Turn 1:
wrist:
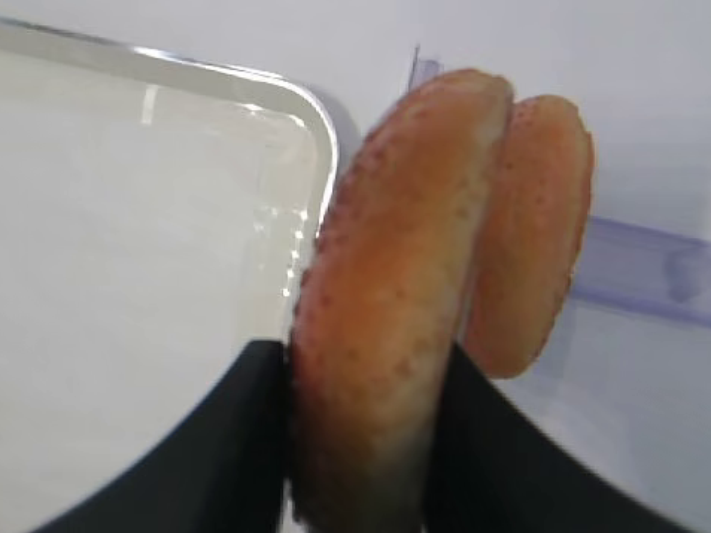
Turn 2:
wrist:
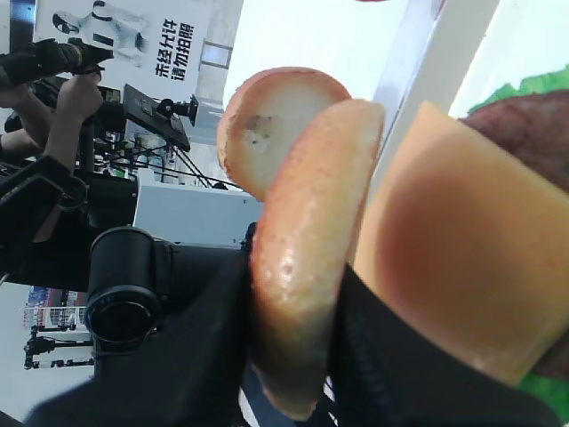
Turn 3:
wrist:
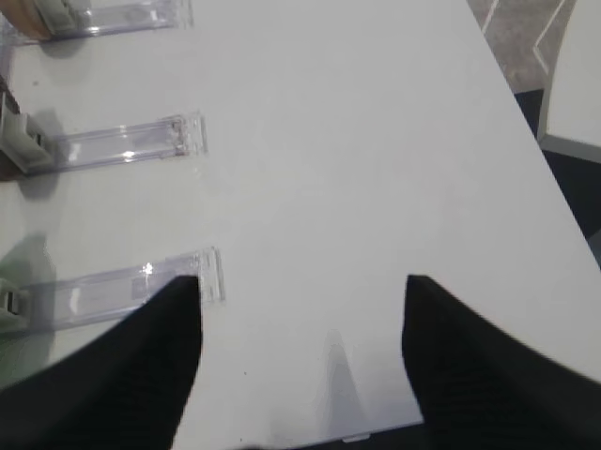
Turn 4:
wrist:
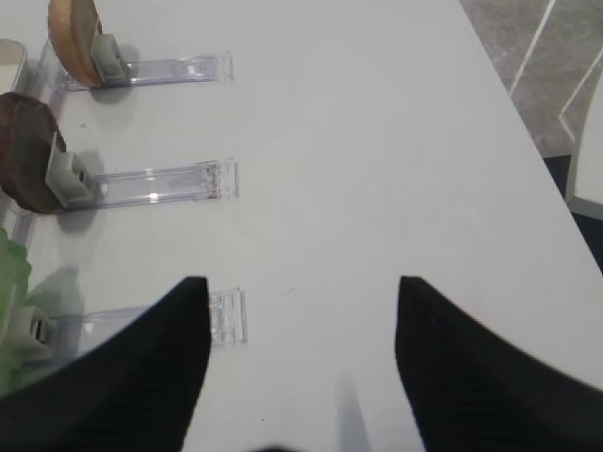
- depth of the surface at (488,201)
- Roughly 382mm.
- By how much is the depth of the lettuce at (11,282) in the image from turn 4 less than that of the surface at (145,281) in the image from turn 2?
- 95mm.
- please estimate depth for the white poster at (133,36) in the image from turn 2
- Roughly 2596mm.
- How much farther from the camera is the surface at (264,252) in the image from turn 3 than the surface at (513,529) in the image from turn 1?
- 266mm.
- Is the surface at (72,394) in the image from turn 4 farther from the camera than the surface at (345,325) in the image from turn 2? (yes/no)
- No.
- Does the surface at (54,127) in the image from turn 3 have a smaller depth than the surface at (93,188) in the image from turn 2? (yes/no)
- Yes.
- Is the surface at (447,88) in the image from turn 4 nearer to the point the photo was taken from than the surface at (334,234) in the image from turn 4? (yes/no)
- No.
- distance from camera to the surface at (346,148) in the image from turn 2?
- Roughly 104mm.
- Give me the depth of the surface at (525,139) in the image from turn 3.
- Roughly 379mm.
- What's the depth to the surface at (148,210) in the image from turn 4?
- Roughly 380mm.
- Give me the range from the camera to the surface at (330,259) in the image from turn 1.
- Roughly 106mm.
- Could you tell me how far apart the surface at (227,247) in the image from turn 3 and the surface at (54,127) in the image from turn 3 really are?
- Roughly 186mm.
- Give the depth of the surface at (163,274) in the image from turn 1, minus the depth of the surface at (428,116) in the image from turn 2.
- 139mm.
